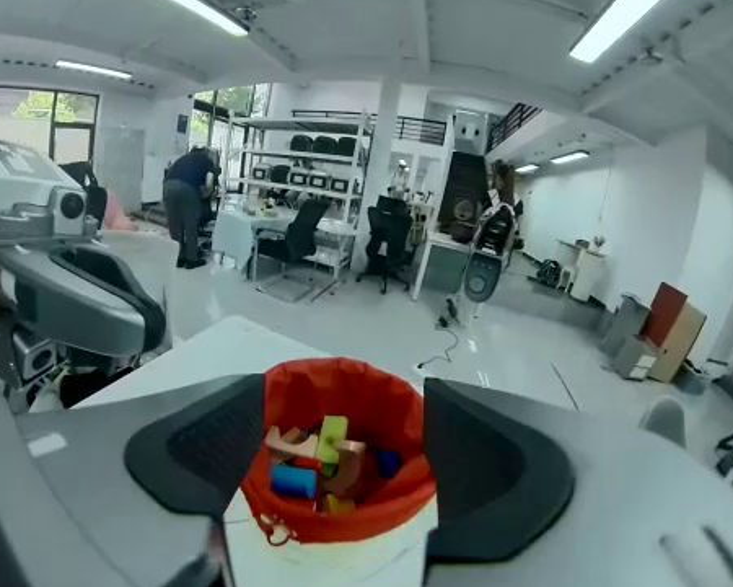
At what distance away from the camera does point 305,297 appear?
2.438m

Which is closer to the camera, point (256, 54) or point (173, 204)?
point (173, 204)

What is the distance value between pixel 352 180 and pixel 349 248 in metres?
1.025

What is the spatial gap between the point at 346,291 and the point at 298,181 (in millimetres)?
1569

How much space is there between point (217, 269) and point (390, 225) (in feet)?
6.725

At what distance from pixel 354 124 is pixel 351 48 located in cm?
115.9

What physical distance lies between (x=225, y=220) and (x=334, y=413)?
2766 mm

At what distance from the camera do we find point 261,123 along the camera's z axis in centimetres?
268.4

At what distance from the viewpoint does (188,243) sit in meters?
2.283

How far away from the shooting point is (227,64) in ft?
8.154

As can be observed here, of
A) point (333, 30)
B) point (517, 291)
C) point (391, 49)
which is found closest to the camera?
point (333, 30)

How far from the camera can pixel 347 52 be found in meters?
2.310

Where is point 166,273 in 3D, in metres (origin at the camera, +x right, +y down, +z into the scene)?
(-0.650, -0.048, 0.654)

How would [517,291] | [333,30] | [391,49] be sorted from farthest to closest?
[517,291] → [391,49] → [333,30]

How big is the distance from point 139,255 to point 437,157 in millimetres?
8162

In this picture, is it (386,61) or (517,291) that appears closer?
(386,61)

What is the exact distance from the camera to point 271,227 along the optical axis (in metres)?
2.331

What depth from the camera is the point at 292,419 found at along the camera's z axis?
0.855 ft

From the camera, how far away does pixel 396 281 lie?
3321mm

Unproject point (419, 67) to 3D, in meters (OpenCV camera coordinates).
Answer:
(0.731, -2.702, 2.249)

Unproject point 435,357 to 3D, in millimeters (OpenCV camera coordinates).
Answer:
(558, 523, 1975)

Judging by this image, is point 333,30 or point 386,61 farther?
point 386,61

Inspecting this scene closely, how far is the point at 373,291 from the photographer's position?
114.66 inches
